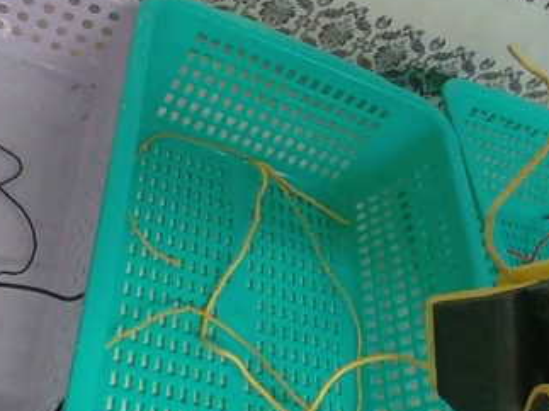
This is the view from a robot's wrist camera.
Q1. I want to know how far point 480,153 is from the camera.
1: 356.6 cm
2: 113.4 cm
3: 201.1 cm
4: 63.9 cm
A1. 4: 63.9 cm

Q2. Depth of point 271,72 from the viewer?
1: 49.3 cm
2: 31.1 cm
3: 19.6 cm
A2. 1: 49.3 cm

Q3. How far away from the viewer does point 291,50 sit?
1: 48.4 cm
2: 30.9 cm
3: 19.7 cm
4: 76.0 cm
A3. 1: 48.4 cm

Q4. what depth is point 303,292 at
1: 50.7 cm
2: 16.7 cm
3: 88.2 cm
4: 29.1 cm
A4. 1: 50.7 cm

